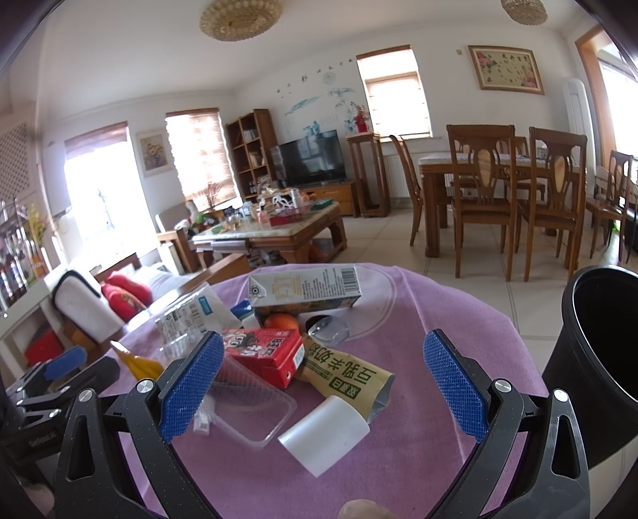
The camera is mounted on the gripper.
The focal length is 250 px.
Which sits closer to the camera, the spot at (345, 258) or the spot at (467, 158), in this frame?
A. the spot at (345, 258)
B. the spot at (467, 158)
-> B.
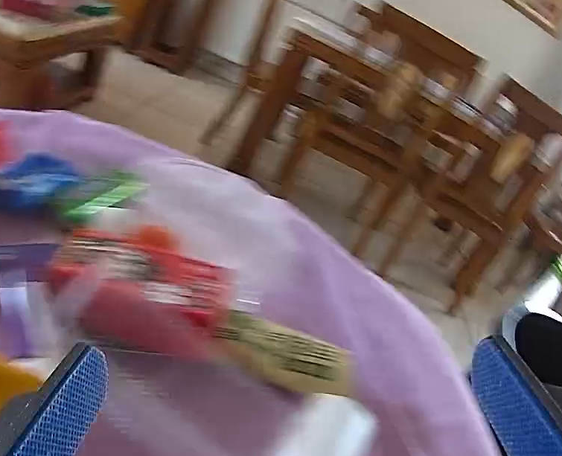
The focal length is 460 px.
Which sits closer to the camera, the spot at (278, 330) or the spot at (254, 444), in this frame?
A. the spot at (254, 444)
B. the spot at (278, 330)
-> A.
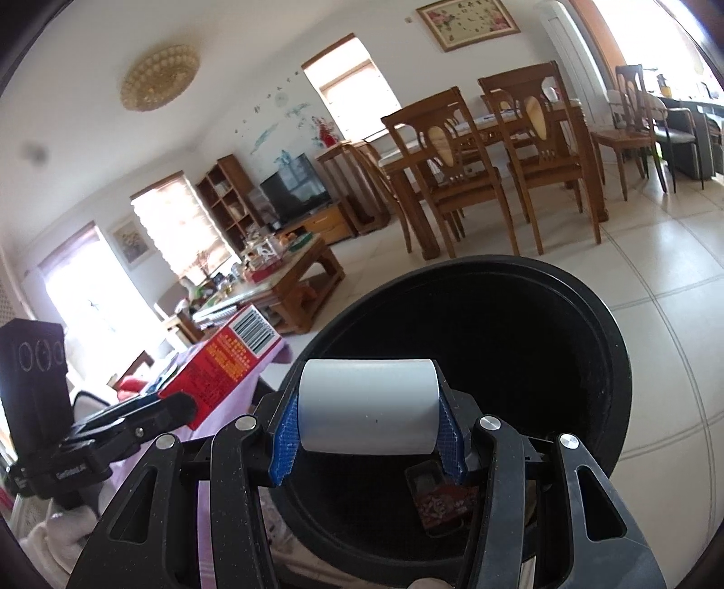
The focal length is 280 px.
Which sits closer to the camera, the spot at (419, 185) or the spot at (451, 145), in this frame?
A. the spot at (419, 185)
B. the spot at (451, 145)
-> B.
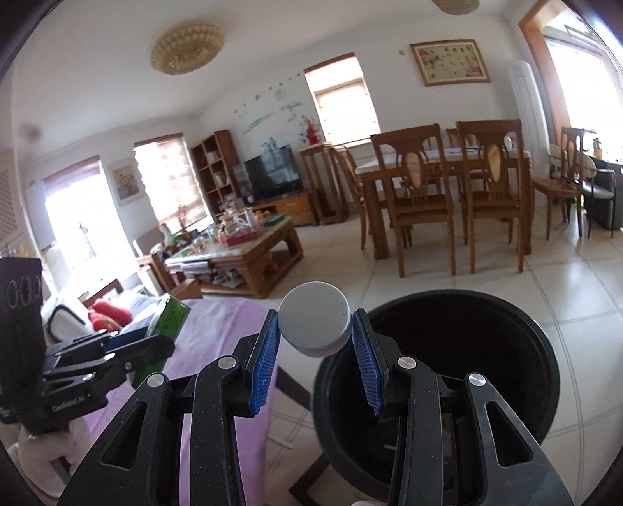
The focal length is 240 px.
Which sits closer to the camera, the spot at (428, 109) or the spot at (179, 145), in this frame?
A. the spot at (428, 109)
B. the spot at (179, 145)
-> A.
